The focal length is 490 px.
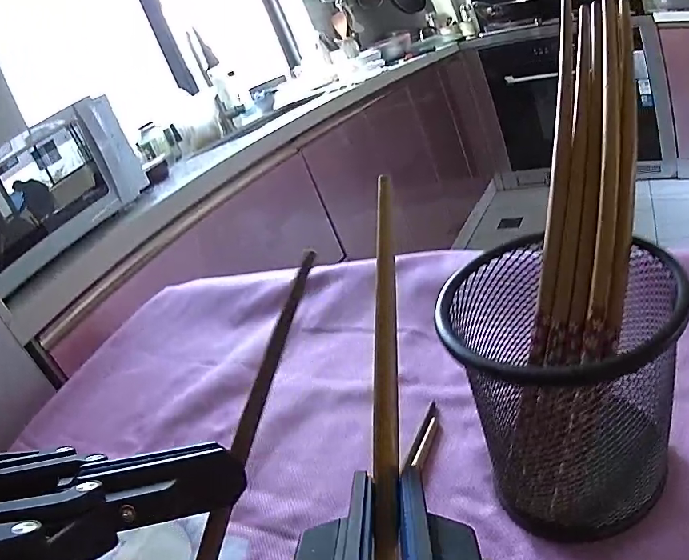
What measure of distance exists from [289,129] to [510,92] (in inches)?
54.35

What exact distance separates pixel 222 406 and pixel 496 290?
225 mm

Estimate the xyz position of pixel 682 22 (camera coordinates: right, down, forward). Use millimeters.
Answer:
(1304, -1130, 1445)

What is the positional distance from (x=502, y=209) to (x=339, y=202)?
1168 mm

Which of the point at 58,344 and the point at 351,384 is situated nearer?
the point at 351,384

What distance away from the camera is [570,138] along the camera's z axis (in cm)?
17.1

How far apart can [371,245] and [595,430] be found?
1.200 meters

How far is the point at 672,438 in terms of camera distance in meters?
0.176

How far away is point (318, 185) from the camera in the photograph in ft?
3.790

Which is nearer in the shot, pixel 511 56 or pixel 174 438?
pixel 174 438

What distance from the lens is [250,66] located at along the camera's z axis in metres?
1.980

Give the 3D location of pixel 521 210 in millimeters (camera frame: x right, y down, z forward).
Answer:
(767, -323, 2060)

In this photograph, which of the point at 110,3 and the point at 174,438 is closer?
the point at 174,438

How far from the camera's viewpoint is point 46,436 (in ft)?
1.307

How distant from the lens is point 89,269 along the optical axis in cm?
67.3

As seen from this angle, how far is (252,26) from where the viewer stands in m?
1.981

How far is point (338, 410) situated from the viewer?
0.285m

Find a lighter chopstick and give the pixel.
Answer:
[385, 324]
